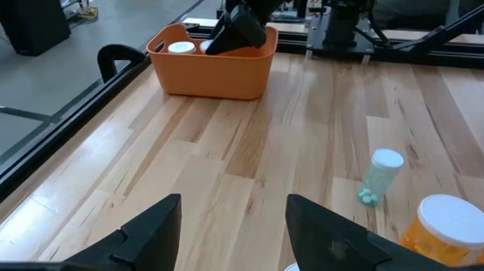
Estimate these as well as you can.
<question>Left or right: in which direction does the small white-capped bottle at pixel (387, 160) need to move to be horizontally centred, with the camera kept still?</question>
<answer>Left.</answer>
<question>Looking through the camera, how would the white cap at pixel (452, 219) have to move, left/right, up/down and forward/back, to end up at the small white-capped bottle at pixel (387, 160)? (in mm)</question>
<answer>Left: 16 mm, then up: 43 mm, then forward: 54 mm.</answer>
<question>Assess: is the small white-capped bottle narrow enough for a finger spread of 58 mm? Write 1 for yes and 0 for no.</question>
<answer>1</answer>
